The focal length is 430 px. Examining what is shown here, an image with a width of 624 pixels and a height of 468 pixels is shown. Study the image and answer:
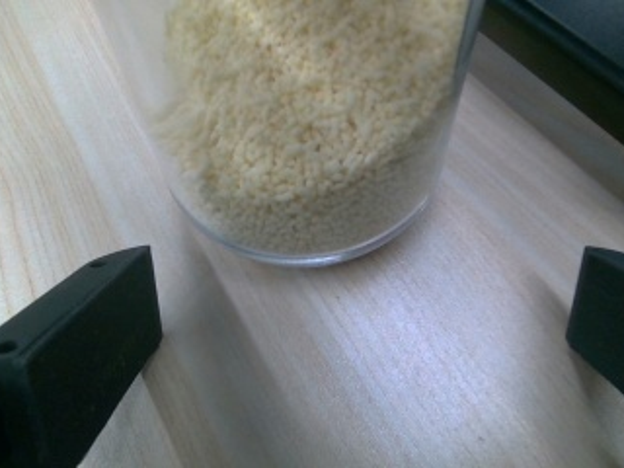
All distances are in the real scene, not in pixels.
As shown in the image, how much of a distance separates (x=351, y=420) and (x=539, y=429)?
48 millimetres

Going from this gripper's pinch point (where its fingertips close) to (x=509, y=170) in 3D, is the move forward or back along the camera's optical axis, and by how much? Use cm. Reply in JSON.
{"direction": "forward", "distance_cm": 2.9}

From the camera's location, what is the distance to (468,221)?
0.134 m

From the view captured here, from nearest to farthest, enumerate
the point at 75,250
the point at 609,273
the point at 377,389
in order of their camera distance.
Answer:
the point at 609,273, the point at 377,389, the point at 75,250

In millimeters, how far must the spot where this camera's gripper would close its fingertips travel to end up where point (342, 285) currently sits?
18

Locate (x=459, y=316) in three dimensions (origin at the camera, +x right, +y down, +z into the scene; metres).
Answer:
(0.042, 0.024, 0.120)

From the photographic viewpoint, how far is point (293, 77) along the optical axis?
0.080 meters

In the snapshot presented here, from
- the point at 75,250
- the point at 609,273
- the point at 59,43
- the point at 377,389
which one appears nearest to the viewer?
the point at 609,273

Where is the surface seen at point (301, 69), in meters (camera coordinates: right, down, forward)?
(-0.002, -0.031, 0.079)

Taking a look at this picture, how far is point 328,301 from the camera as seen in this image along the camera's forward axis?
0.125 m

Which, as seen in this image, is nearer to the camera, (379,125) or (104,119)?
(379,125)

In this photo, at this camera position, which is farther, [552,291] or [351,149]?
[552,291]

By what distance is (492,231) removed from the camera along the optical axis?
13.2cm

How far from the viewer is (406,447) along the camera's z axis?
106mm

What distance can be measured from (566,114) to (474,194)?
5.1 centimetres

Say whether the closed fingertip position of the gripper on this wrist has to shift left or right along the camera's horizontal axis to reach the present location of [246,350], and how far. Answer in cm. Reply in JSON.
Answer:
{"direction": "left", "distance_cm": 3.1}

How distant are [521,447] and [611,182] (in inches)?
3.55

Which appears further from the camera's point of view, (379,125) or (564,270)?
(564,270)

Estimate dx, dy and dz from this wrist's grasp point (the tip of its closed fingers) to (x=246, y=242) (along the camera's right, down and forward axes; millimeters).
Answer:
(-30, -4, 3)

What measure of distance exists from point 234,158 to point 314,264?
0.042 meters

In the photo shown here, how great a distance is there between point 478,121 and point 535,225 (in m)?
0.044

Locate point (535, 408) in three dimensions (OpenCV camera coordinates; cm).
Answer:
(5.8, 4.5, 10.8)

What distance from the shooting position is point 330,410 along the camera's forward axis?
112mm

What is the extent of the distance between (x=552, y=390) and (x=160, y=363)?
4.20 inches

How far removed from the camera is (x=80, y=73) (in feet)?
0.576

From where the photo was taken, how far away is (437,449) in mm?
106

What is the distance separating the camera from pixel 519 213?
134mm
